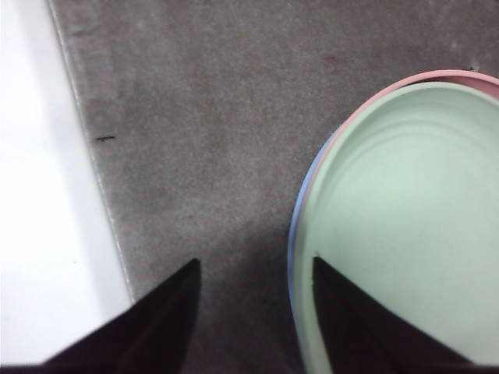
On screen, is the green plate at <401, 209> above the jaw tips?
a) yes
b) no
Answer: a)
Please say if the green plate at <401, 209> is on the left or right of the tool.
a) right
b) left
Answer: a)
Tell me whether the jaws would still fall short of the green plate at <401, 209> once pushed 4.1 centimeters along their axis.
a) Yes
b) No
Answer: a)
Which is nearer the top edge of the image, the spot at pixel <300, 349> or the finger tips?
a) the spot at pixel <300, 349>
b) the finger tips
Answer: b)
